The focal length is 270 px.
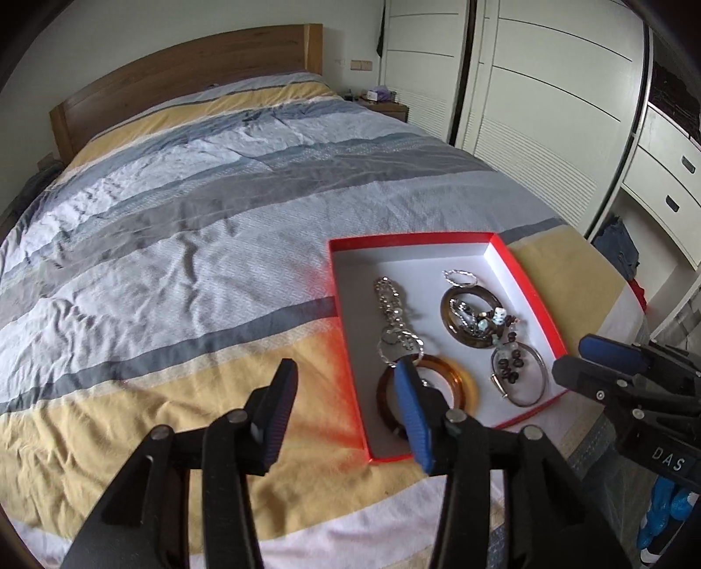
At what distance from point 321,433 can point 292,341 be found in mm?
85

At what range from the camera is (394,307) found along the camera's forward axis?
257 mm

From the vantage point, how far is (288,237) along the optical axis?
0.316 meters

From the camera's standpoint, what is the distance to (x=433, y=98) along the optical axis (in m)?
1.239

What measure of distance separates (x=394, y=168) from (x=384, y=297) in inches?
12.14

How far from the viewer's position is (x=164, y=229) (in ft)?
1.094

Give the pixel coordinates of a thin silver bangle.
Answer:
(532,381)

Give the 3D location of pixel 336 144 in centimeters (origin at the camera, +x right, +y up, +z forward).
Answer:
(-2.4, 35.0, 55.8)

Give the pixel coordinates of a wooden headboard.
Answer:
[184, 83]

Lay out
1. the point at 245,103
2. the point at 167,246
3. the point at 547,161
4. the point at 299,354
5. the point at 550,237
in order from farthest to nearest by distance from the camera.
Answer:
the point at 245,103 → the point at 547,161 → the point at 550,237 → the point at 167,246 → the point at 299,354

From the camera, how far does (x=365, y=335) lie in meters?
0.238

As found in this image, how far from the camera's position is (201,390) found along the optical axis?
197mm

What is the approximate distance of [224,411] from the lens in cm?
18.8

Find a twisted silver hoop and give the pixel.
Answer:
(400,346)

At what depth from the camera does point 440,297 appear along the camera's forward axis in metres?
0.271

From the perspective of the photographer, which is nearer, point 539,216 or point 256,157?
point 539,216

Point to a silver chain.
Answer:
(389,302)

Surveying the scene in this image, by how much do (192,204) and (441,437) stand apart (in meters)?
0.466

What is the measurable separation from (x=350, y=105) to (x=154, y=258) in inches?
39.59

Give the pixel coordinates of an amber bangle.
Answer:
[457, 381]

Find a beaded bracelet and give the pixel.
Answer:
[503,342]

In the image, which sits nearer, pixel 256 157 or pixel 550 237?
pixel 550 237

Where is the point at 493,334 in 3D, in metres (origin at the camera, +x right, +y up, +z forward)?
(0.143, -0.038, 0.232)
